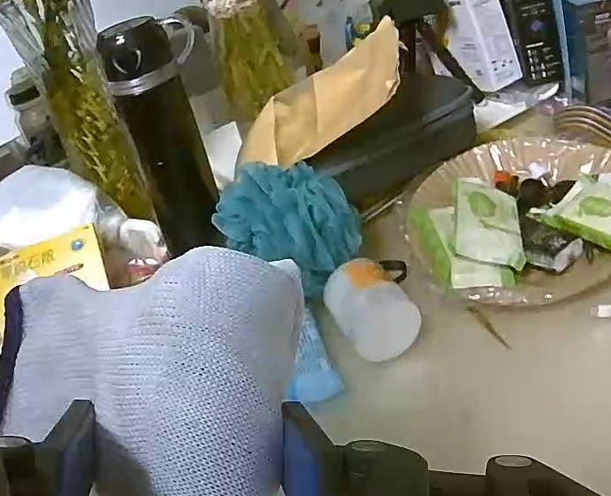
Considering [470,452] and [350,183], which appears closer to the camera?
[470,452]

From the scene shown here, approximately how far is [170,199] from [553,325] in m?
0.344

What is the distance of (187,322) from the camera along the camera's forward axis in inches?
5.30

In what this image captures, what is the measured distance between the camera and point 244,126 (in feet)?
2.679

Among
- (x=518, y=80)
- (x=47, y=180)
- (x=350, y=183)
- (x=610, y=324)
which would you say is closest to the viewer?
(x=610, y=324)

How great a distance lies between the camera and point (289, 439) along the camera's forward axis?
4.94 inches

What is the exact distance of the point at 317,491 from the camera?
10.0cm

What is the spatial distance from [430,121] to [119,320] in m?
0.521

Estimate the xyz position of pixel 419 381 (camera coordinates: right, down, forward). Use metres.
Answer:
(0.081, 0.092, 0.457)

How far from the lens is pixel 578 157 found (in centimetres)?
59.4

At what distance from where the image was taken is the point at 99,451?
0.403ft

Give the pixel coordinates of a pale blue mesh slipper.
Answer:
[161,351]

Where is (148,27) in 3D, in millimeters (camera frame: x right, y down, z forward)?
(-124, -183, 516)

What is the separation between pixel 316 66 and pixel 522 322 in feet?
1.742

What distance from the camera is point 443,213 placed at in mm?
561

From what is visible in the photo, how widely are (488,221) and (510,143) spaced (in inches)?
6.42

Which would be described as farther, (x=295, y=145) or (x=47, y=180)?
(x=47, y=180)

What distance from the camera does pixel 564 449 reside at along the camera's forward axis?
38.0 centimetres
